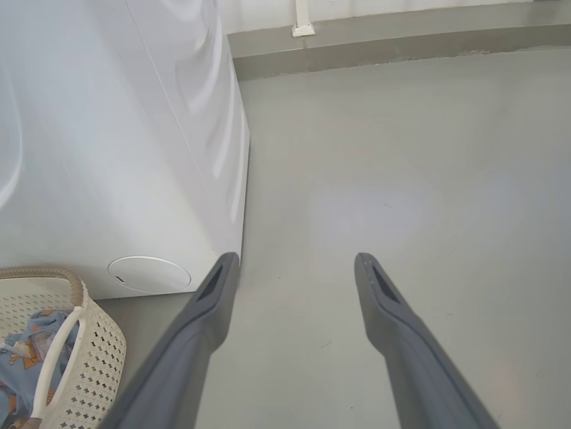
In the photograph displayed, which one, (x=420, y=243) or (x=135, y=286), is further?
(x=420, y=243)

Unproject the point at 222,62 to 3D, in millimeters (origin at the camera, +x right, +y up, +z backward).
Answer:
(-102, 244, -472)

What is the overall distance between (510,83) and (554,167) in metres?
0.335

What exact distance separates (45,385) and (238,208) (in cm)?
31.9

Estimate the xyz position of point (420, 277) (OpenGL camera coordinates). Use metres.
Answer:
(0.199, -0.093, -0.433)

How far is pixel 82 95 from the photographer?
0.203m

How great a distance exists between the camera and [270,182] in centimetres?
60.5

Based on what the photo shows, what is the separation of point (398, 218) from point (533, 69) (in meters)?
0.695

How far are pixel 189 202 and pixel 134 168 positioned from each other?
5.9cm

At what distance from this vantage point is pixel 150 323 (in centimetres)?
43.4

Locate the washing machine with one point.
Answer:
(84, 149)

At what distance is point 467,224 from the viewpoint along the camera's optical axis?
484 millimetres

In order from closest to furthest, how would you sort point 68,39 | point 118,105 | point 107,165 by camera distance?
1. point 68,39
2. point 118,105
3. point 107,165

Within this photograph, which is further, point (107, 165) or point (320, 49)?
point (320, 49)

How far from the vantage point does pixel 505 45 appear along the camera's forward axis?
0.850 meters

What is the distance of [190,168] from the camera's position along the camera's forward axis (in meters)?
0.299

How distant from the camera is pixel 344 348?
1.255 ft

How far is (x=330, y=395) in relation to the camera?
0.350 m
